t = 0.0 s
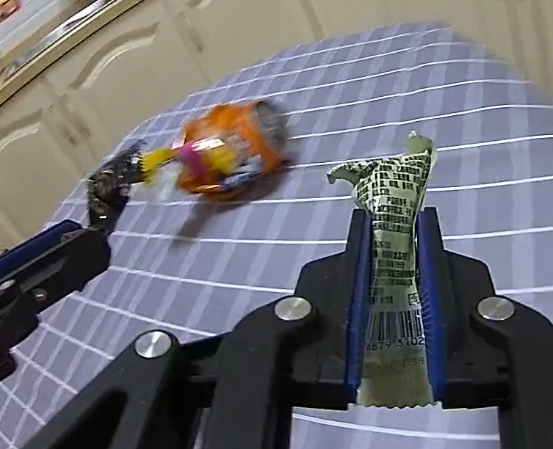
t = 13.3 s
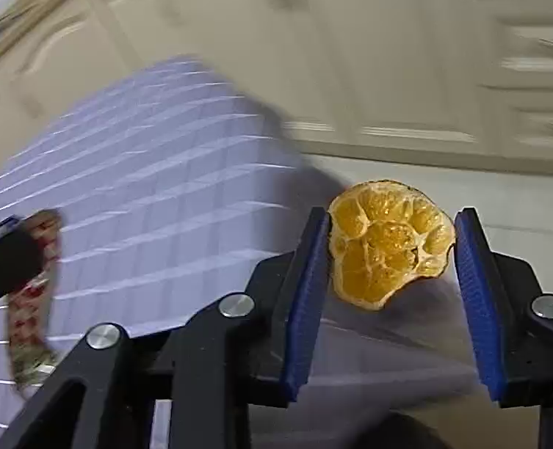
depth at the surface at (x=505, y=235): 958 mm.
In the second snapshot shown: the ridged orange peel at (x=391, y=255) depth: 121 mm.
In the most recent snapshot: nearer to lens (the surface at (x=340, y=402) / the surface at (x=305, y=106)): The surface at (x=340, y=402).
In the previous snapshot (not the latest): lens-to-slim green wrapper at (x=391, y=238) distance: 125 mm.
